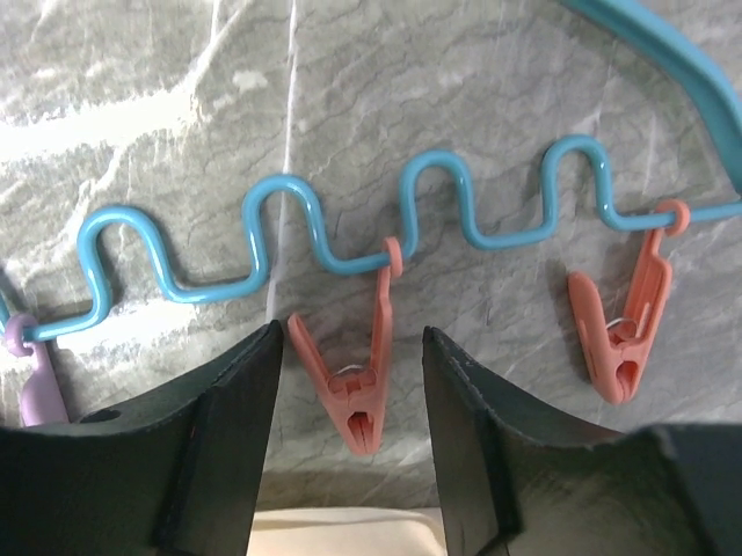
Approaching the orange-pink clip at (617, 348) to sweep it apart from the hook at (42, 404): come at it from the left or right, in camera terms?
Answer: left
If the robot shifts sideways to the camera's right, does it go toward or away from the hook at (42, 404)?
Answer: away from
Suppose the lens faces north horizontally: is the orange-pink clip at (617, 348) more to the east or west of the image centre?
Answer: east
